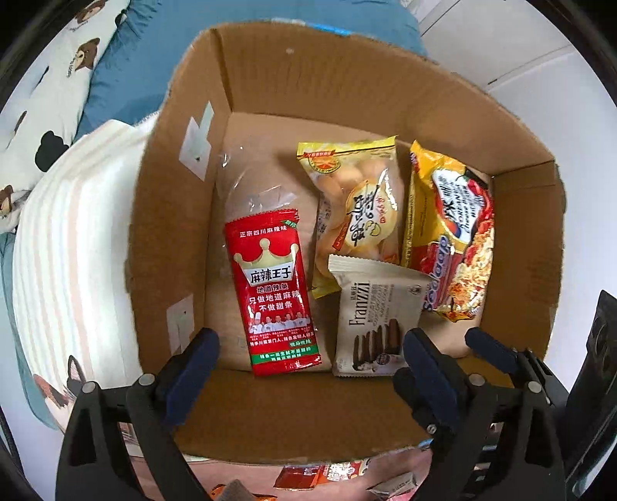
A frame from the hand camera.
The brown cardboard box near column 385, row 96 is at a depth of 14.1 centimeters.
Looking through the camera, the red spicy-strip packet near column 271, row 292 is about 18.6 centimeters away.
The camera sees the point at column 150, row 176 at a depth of 8.9 centimeters.
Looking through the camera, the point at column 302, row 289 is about 19.2 centimeters away.
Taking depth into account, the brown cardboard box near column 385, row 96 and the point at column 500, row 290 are 24.1 centimeters apart.
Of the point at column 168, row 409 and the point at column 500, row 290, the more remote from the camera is the point at column 500, row 290.
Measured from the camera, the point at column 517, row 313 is 19.6 centimeters away.
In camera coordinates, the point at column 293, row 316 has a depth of 19.1 centimeters.
